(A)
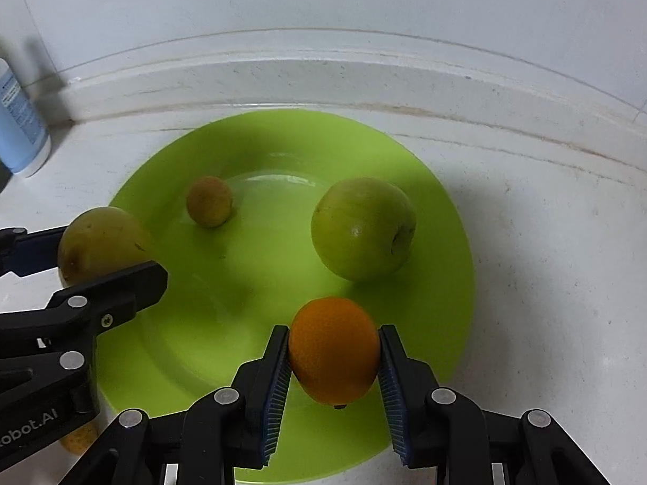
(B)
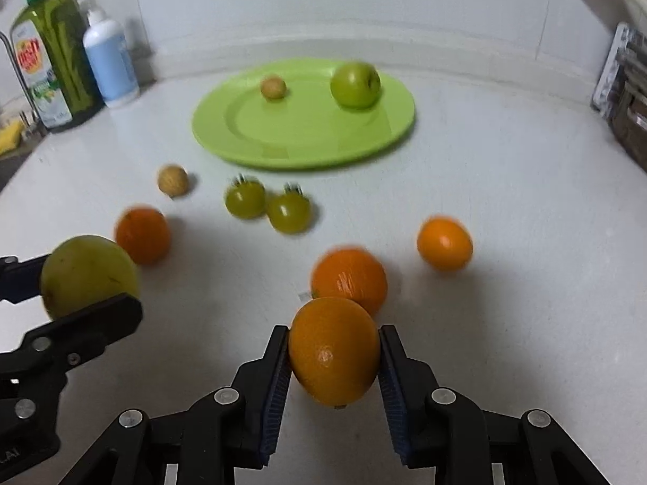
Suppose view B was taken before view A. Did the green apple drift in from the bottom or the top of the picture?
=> the top
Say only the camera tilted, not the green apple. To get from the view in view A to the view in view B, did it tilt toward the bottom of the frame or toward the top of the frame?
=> toward the bottom of the frame
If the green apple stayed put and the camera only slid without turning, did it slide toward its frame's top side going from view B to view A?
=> yes
